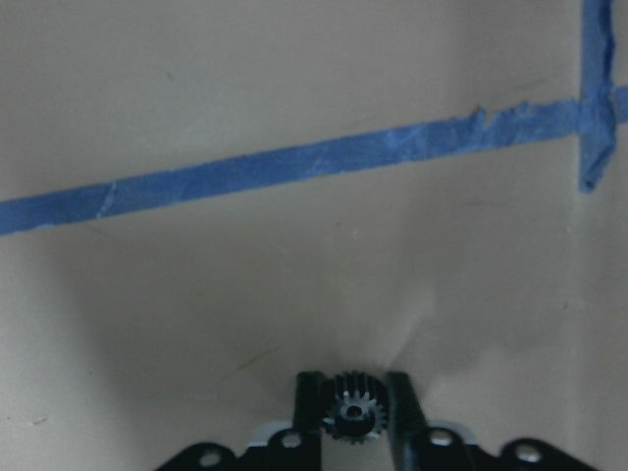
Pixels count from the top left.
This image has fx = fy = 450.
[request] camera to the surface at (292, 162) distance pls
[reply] 13.0 centimetres
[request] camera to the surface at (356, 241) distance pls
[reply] 13.8 centimetres
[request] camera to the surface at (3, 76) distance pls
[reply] 12.4 centimetres
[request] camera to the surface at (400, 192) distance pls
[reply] 13.3 centimetres
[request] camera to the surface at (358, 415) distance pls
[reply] 14.4 centimetres
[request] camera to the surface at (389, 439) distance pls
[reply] 14.2 centimetres
